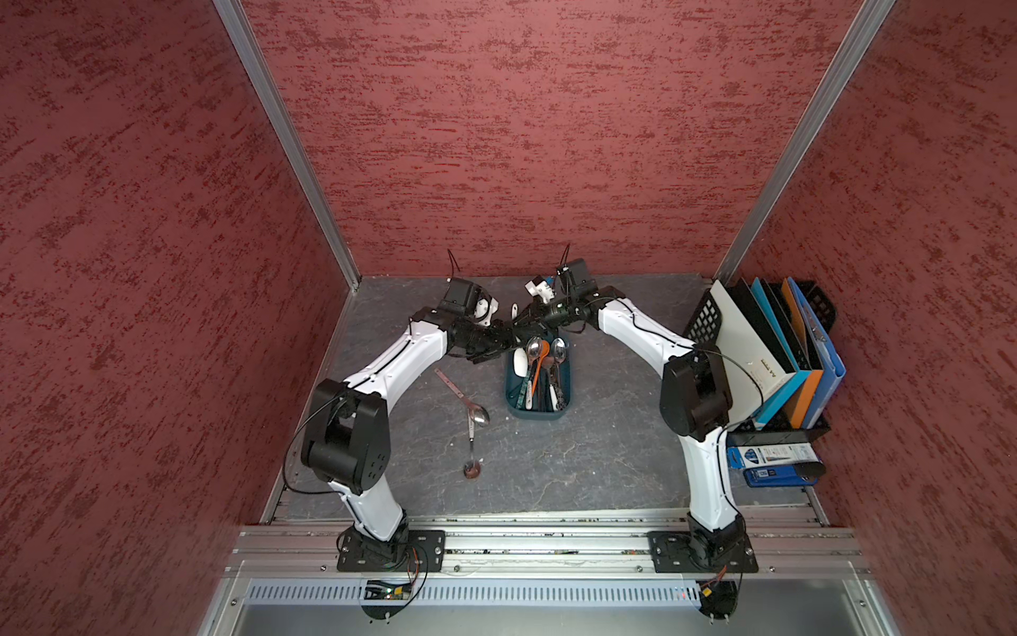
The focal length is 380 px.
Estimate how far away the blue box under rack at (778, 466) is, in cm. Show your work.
Edges: (777, 445), (780, 487)
Actual size ≈ 9.0 cm
Size in pixels = sqrt((780 - 777)^2 + (487 - 445)^2) = 42 px
Distance from the camera = focal length * actual size / size in pixels = 380 * 9.0 / 42 = 81.4 cm
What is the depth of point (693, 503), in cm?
66.9
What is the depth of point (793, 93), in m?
0.840
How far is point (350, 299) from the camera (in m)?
1.233
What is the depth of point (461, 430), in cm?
91.4
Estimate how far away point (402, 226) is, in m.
1.112
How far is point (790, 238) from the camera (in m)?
0.964
